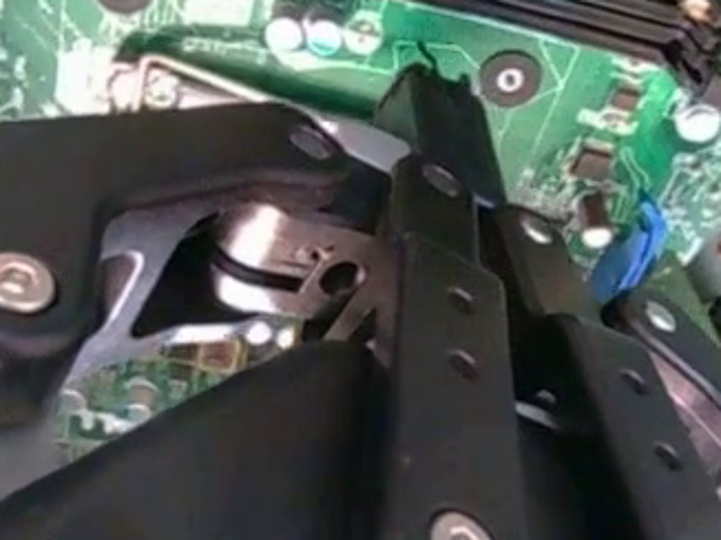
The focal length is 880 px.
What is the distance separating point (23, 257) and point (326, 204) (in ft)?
0.150

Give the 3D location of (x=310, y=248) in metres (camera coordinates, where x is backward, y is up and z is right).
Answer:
(-0.113, 0.003, -0.006)

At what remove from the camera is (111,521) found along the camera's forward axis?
0.065m

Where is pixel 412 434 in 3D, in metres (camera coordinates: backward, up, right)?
(-0.074, -0.013, 0.004)

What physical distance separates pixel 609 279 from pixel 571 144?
0.031 m

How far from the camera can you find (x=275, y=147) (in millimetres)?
109

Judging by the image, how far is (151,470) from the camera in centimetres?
7.0

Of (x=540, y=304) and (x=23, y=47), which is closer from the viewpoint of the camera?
(x=540, y=304)

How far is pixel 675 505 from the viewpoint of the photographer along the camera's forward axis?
0.081m

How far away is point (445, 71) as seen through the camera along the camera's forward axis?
0.168 meters

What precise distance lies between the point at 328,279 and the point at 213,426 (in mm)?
43

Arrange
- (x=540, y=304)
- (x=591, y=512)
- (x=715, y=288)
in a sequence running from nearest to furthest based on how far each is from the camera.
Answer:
1. (x=591, y=512)
2. (x=540, y=304)
3. (x=715, y=288)

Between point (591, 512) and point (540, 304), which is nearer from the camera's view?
point (591, 512)

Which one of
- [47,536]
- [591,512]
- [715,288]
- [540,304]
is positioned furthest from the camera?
[715,288]

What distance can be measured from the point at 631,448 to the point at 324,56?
0.344 ft

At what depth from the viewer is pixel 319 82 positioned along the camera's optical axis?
170 millimetres

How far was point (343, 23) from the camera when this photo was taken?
0.161 meters

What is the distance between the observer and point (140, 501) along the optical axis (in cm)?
6.7

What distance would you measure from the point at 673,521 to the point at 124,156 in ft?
0.212

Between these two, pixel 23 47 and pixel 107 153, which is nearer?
pixel 107 153

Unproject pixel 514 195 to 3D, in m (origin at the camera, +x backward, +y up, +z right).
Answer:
(-0.186, 0.016, 0.033)

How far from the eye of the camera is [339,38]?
0.508 ft

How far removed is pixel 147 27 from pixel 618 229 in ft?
0.350
